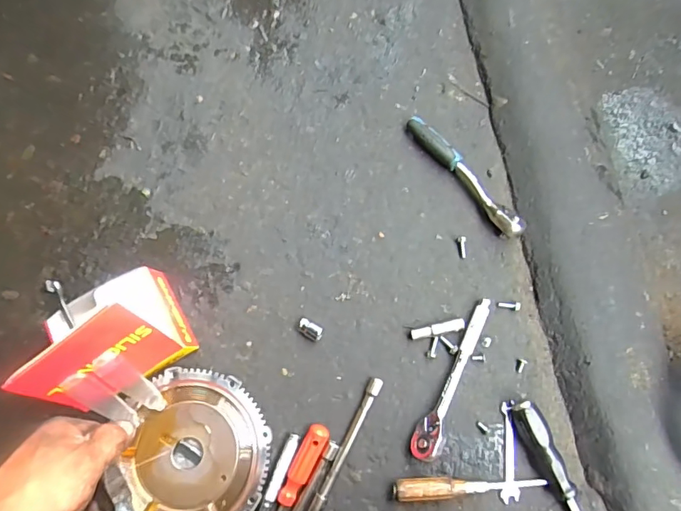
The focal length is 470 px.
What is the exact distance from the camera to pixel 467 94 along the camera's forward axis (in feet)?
2.09

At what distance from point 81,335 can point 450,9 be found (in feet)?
2.04

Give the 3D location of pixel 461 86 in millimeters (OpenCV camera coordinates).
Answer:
(168, -233, 641)

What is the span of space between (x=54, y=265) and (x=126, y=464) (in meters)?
0.26

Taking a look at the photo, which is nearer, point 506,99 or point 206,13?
point 506,99

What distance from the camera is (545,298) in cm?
56.1

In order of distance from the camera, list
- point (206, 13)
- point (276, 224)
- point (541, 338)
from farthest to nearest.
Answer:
point (206, 13) → point (276, 224) → point (541, 338)

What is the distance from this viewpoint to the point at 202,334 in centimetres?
59.8

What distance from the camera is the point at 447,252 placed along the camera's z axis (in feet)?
1.94

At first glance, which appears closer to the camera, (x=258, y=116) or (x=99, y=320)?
(x=99, y=320)

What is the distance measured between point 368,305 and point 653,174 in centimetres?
41.6

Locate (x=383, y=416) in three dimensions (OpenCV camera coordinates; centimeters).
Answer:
(5.2, 19.2, 56.3)

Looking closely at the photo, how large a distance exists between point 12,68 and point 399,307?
628 mm

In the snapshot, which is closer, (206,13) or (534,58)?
(534,58)

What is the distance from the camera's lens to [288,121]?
0.65 meters

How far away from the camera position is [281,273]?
60.7cm

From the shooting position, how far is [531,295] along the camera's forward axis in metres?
0.57

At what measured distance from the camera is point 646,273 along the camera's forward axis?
56.2cm

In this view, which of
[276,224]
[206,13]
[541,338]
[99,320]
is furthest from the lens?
[206,13]

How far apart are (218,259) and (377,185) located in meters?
0.23

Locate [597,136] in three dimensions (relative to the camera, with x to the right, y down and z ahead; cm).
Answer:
(33.7, -15.6, 59.4)

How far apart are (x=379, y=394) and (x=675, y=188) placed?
0.47 metres

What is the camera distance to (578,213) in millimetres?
565
